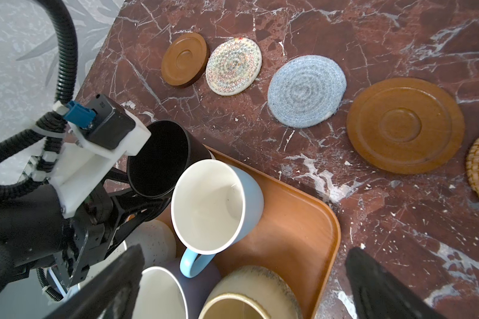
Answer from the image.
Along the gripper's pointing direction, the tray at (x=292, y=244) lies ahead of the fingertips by 4.4 inches.
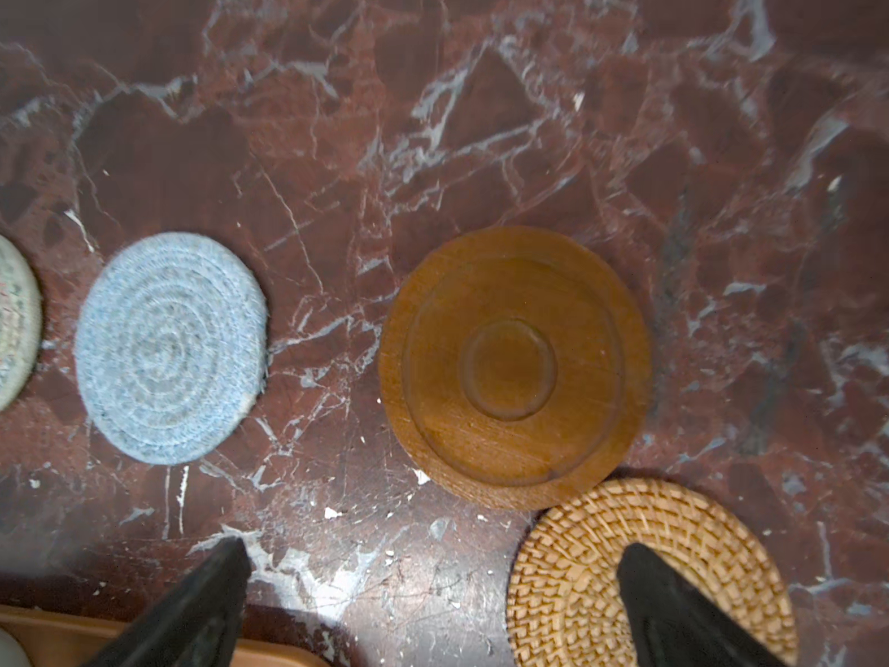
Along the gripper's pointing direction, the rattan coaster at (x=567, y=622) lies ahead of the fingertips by 1.2 inches.
